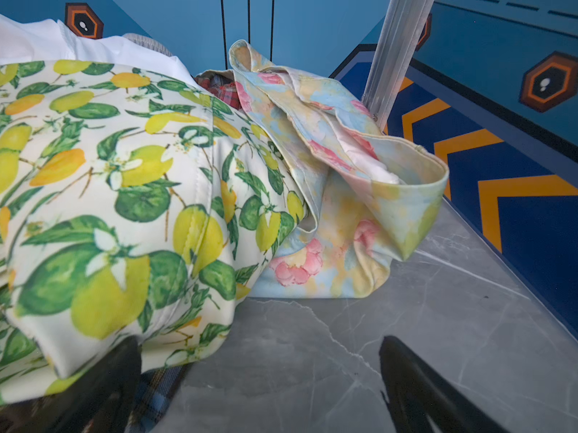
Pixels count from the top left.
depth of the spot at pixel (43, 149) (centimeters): 10.0
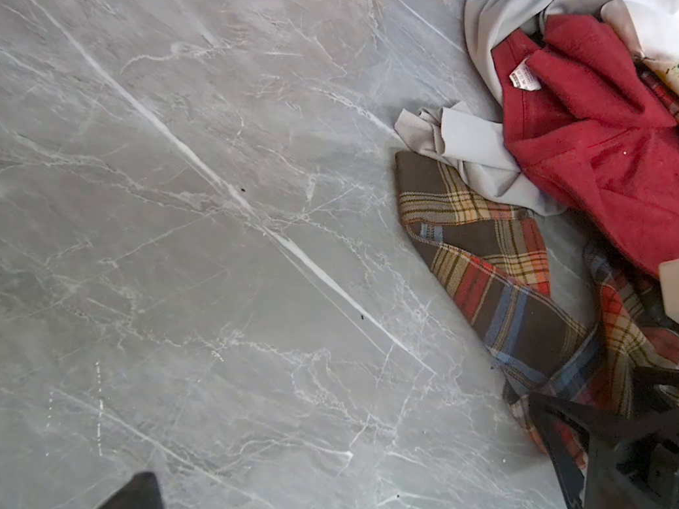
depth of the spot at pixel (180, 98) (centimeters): 29.2
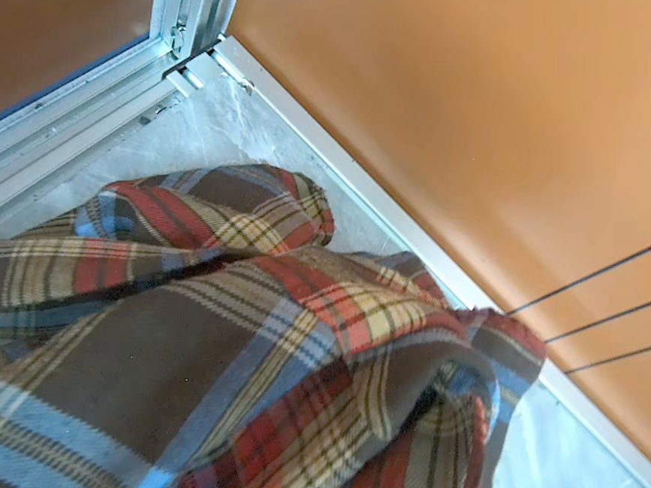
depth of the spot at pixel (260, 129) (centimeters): 36.9
